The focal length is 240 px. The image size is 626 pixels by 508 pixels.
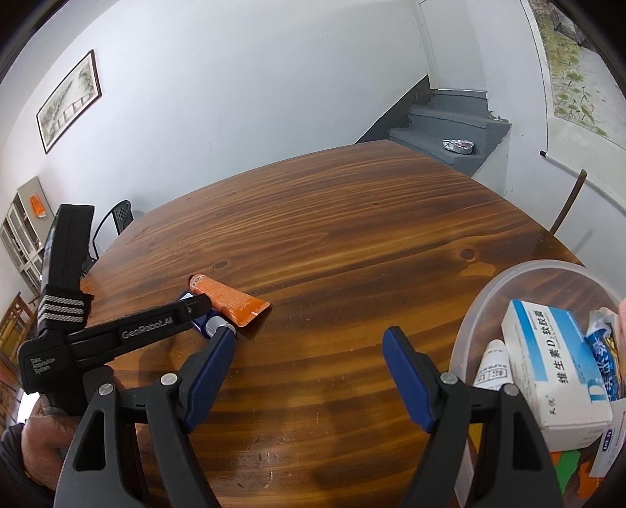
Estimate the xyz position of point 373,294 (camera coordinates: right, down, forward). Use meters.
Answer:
(0.058, 0.023, 0.205)

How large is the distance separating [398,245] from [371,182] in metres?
0.202

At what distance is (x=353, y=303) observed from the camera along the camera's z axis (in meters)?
0.203

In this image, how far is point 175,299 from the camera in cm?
27.2

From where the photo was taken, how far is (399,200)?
329mm

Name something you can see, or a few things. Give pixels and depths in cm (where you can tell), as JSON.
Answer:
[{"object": "orange tube", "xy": [227, 298], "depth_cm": 22.1}, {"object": "clear plastic bowl", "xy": [489, 289]}, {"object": "small white tube", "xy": [493, 369], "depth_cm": 8.8}]

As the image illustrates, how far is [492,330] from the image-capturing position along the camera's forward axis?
0.417 feet

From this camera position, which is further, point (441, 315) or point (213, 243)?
point (213, 243)

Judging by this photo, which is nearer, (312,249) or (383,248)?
(383,248)

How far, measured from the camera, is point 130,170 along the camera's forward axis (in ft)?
5.157

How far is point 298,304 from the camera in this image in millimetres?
218

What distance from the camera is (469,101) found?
102.9 cm

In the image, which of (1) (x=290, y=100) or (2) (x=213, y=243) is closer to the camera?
(2) (x=213, y=243)

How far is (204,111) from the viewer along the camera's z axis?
1.416 metres

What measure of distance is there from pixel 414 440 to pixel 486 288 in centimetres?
11.1

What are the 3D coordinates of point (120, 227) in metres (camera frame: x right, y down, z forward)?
(-1.682, -0.368, 1.670)

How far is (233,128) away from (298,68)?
26.17 inches

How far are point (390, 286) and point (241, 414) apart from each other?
16.2 centimetres
